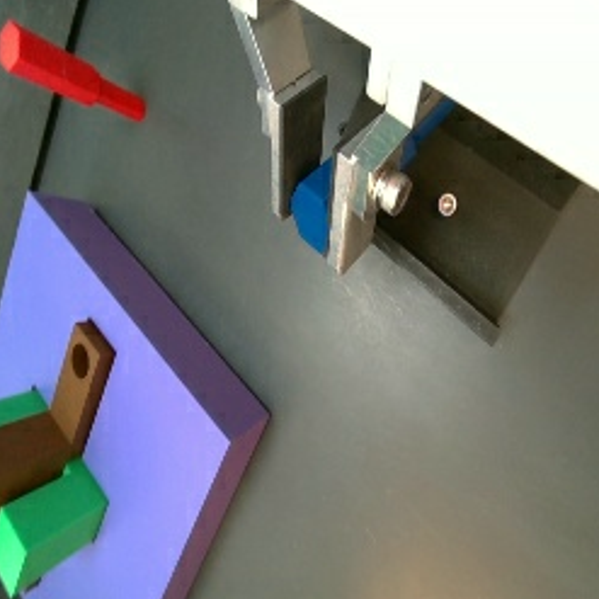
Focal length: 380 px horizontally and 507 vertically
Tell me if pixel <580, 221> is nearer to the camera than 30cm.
Yes.
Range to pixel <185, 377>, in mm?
244mm.
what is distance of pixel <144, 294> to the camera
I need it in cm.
28.6cm.
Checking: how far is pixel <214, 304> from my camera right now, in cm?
29.2cm.
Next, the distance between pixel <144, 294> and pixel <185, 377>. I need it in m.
0.073m.
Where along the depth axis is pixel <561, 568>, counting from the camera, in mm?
203mm.
